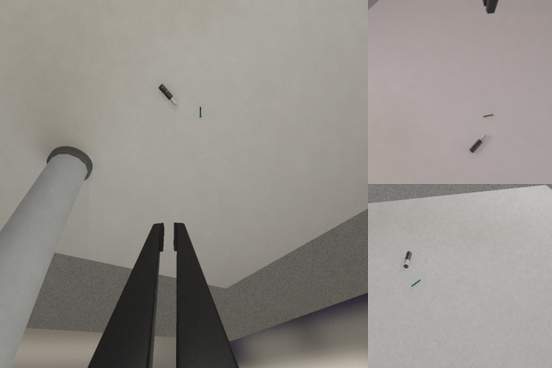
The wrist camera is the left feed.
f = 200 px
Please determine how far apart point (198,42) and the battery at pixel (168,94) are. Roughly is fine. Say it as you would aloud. Ninety-four millimetres
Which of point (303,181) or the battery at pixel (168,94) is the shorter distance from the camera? The battery at pixel (168,94)
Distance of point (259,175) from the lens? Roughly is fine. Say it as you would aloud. Five hundred thirty-eight millimetres
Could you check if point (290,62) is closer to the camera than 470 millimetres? Yes
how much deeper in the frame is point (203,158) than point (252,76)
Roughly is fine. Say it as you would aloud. One hundred fifteen millimetres
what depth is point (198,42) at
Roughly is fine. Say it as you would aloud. Three hundred thirty-two millimetres
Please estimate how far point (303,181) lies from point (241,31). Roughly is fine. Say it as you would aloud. Four hundred fifteen millimetres
